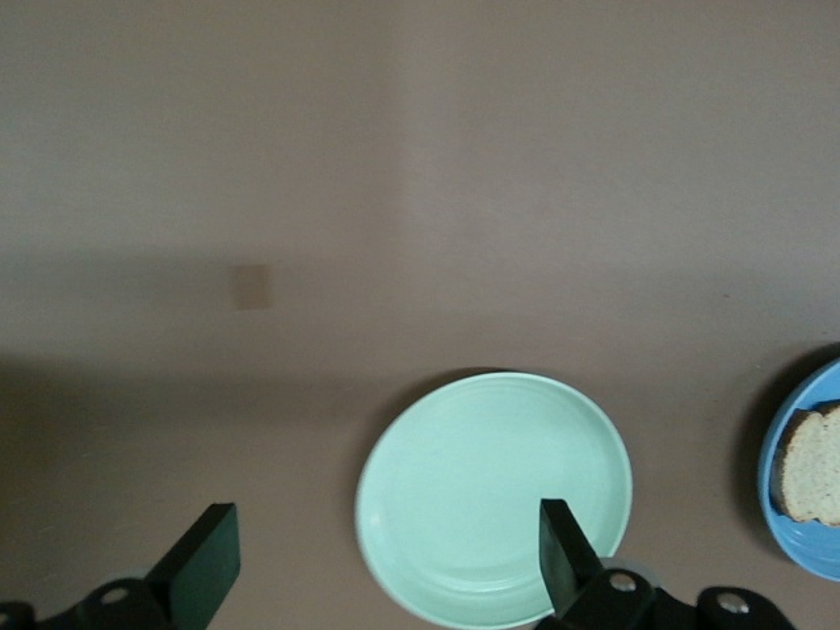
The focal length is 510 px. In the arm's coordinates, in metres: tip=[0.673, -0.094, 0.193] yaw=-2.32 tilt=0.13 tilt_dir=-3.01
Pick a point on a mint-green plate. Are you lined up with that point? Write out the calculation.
Mint-green plate: at (491, 494)
Going straight down, the gripper lands at: (380, 360)
Error right in the picture ≈ 0.079 m
Error up in the picture ≈ -0.105 m
Picture right, in the arm's axes = (cos(yaw), sin(yaw)) = (cos(-2.32), sin(-2.32)) = (-0.681, -0.732)
Picture up, in the arm's axes = (-sin(yaw), cos(yaw)) = (0.732, -0.681)
Move = error right × picture right + error up × picture up = 0.079 × (-0.681, -0.732) + (-0.105) × (0.732, -0.681) = (-0.131, 0.014) m
Goal = tip + move = (0.673, -0.094) + (-0.131, 0.014) = (0.542, -0.080) m
Distance to move = √((-0.131)² + 0.014²) = 0.132 m
Lined up (within 0.02 m)? 0.132 ≥ 0.02, so no
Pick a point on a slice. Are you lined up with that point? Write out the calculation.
Slice: at (814, 466)
Going straight down, the gripper lands at: (380, 360)
Error right in the picture ≈ 0.339 m
Error up in the picture ≈ -0.101 m
Picture right, in the arm's axes = (cos(yaw), sin(yaw)) = (cos(-2.32), sin(-2.32)) = (-0.681, -0.732)
Picture up, in the arm's axes = (-sin(yaw), cos(yaw)) = (0.732, -0.681)
Move = error right × picture right + error up × picture up = 0.339 × (-0.681, -0.732) + (-0.101) × (0.732, -0.681) = (-0.305, -0.179) m
Goal = tip + move = (0.673, -0.094) + (-0.305, -0.179) = (0.368, -0.273) m
Distance to move = √((-0.305)² + (-0.179)²) = 0.354 m
Lined up (within 0.02 m)? 0.354 ≥ 0.02, so no
